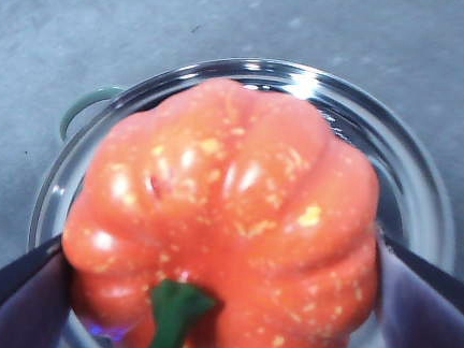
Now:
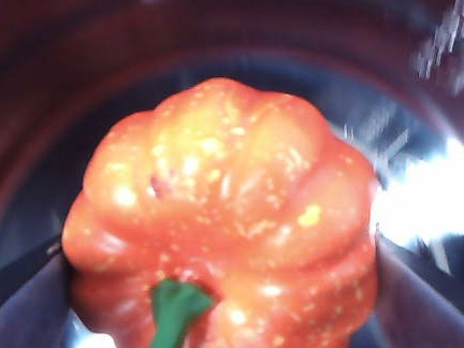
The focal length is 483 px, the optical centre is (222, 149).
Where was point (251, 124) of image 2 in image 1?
moved
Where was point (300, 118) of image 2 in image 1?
moved
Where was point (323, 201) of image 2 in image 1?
moved
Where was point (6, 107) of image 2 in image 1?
hidden
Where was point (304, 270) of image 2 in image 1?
moved
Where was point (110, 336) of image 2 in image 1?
moved
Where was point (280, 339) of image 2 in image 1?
moved
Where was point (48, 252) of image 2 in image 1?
on the gripper
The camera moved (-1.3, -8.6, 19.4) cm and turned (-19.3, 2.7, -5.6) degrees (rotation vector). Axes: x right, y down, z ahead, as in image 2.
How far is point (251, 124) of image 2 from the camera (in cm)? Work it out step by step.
Match in image 1: it moved, so can't triangulate
Depth by eye ~ 10.5 cm
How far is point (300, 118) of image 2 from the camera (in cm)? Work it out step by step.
Match in image 1: it moved, so can't triangulate
Depth by eye ~ 10.7 cm
